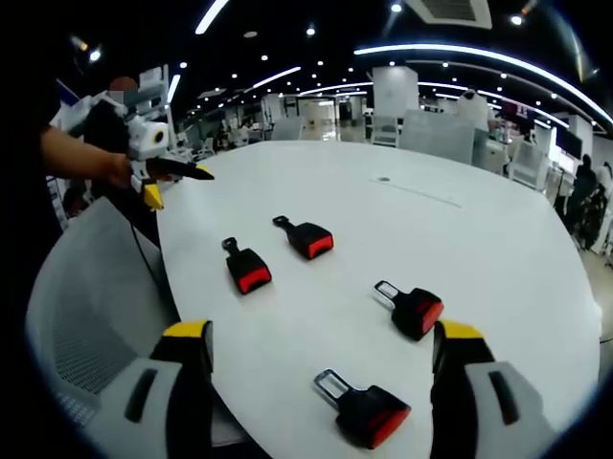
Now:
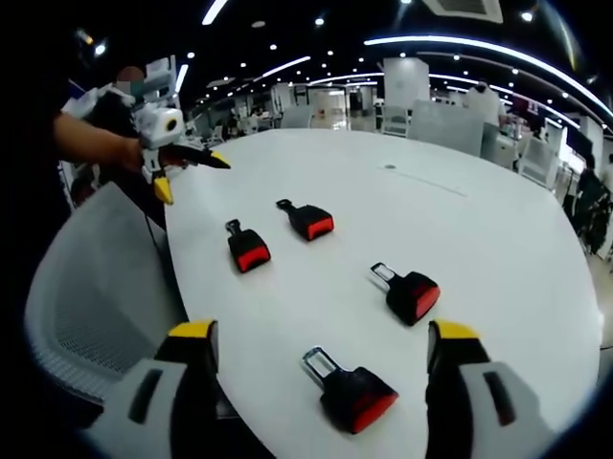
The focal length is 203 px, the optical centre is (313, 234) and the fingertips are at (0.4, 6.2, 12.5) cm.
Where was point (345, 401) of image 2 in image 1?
[360, 419]
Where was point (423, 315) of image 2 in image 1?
[429, 329]
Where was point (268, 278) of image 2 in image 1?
[270, 300]
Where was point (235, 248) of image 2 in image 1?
[234, 268]
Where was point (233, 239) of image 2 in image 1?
[231, 259]
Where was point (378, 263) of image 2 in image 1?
[381, 281]
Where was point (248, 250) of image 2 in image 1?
[249, 271]
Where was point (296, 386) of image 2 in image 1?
[309, 408]
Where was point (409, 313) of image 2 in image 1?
[415, 329]
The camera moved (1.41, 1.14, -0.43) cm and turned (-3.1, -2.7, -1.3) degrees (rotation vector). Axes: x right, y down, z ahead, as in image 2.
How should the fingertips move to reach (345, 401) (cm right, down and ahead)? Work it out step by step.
In image 1: (360, 419)
Lens distortion: too large to triangulate
Estimated depth ≈ 11.1 cm
Right of the camera ≈ 2.3 cm
Down from the camera ≈ 12.3 cm
Offset = (right, down, depth) - fingertips = (2.3, 12.3, 11.1) - (0.4, 6.2, 12.5) = (1.9, 6.1, -1.4) cm
Between the fingers? no
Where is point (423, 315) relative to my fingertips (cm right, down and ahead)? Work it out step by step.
In image 1: (429, 329)
Lens distortion: too large to triangulate
Estimated depth ≈ 18.1 cm
Right of the camera ≈ 11.8 cm
Down from the camera ≈ 8.6 cm
Offset = (right, down, depth) - fingertips = (11.8, 8.6, 18.1) - (0.4, 6.2, 12.5) = (11.4, 2.4, 5.6) cm
Between the fingers? no
